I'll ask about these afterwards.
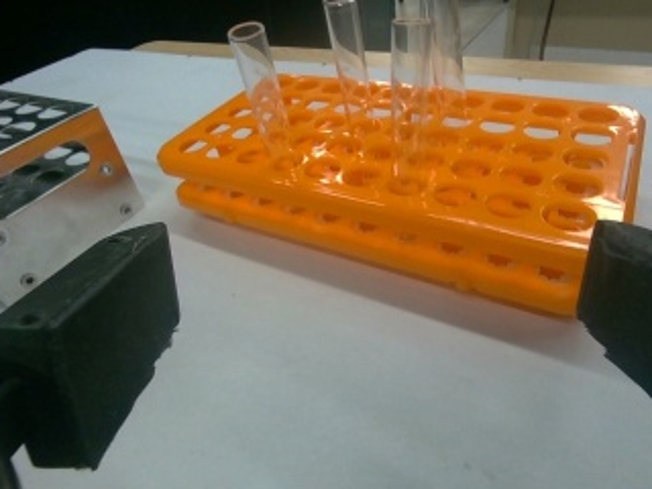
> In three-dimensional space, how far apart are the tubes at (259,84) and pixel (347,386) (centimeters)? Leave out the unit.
13.2
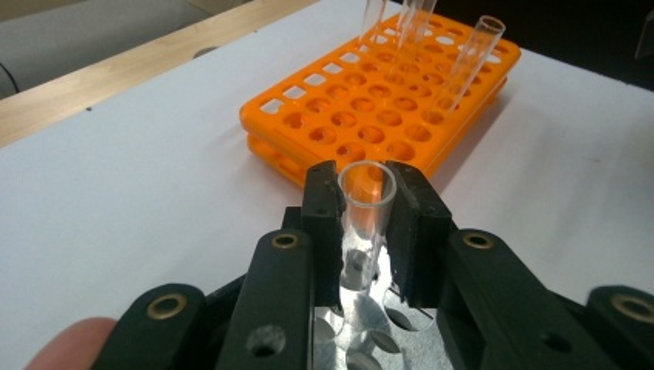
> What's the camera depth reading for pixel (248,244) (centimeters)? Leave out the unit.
21.4
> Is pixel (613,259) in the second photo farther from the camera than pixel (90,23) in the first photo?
No
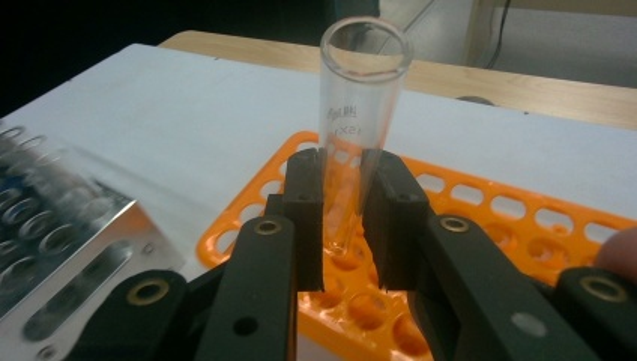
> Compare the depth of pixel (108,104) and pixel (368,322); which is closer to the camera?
pixel (368,322)
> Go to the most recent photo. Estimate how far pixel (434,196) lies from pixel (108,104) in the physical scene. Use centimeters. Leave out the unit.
42.8
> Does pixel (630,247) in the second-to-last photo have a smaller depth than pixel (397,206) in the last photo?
No
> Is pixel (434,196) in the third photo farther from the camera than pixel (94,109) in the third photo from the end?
No
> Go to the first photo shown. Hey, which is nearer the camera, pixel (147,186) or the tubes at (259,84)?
tubes at (259,84)
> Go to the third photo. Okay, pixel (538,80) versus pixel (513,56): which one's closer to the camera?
pixel (538,80)
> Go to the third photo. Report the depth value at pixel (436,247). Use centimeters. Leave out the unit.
6.9
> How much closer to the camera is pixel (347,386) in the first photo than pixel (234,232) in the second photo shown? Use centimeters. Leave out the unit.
3.9
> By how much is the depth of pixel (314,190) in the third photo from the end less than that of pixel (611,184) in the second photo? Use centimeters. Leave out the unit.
5.7
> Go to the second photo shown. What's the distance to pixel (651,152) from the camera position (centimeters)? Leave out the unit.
29.1
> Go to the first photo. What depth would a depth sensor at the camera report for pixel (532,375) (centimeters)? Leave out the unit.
17.0
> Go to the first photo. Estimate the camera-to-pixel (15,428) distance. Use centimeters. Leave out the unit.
6.4
